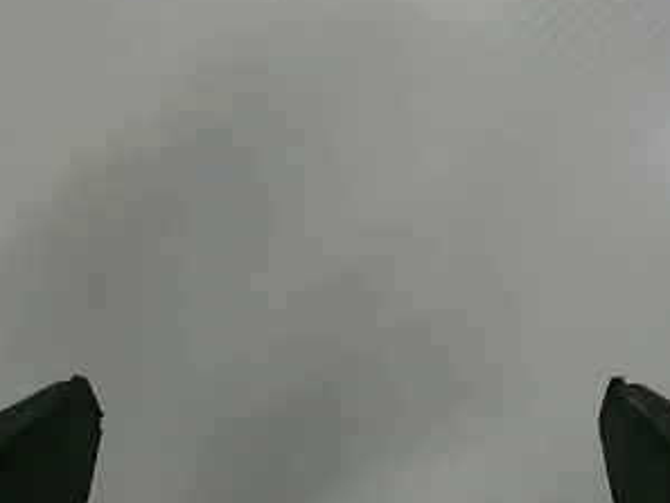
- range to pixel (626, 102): 11.4 in
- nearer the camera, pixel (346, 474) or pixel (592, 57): Pixel (592, 57)
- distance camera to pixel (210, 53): 11.4 in
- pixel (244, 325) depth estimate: 12.4 in
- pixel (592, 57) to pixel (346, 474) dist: 6.9 in
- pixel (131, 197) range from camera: 11.9 in
